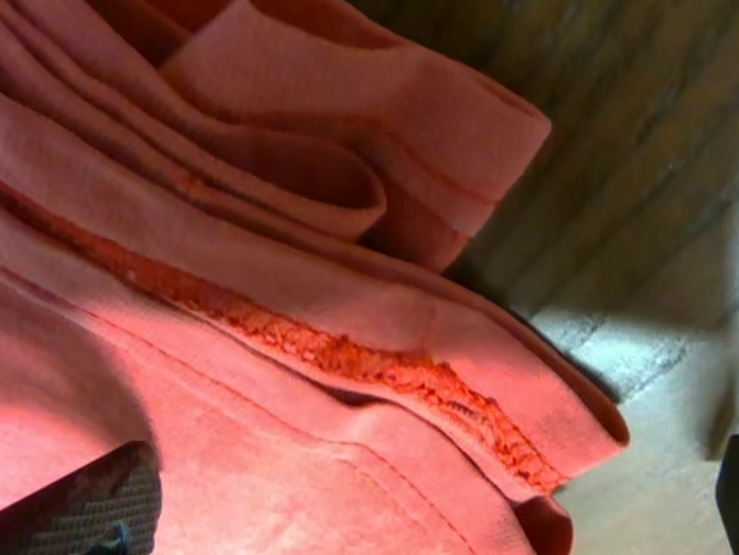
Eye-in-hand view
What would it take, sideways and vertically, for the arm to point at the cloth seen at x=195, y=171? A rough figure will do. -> left 1 inch, up 2 inches
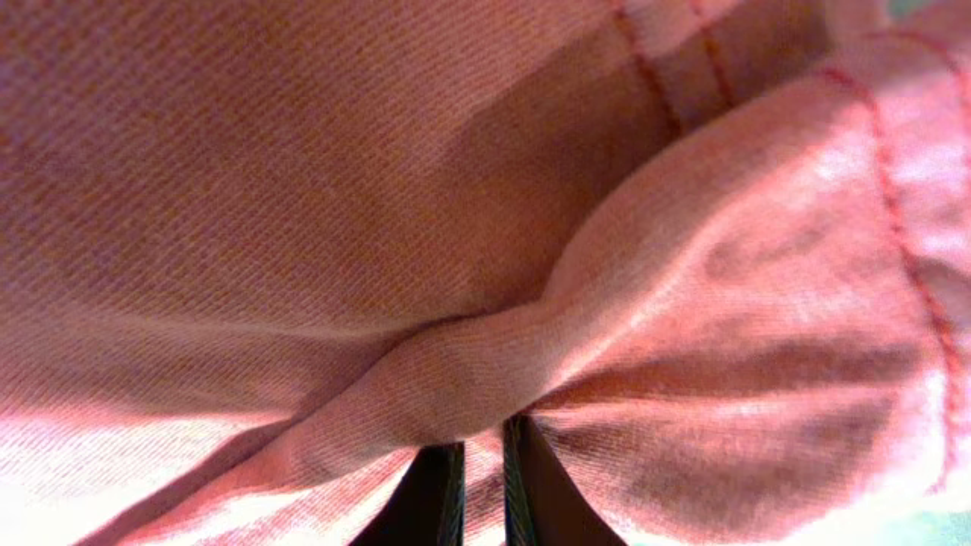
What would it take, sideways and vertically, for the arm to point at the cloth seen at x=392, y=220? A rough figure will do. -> left 1 inch, up 2 inches
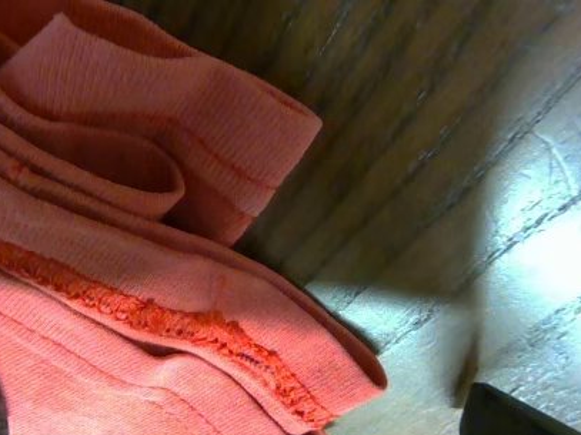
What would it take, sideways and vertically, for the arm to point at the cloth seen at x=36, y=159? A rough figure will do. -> left 1 inch, up 2 inches
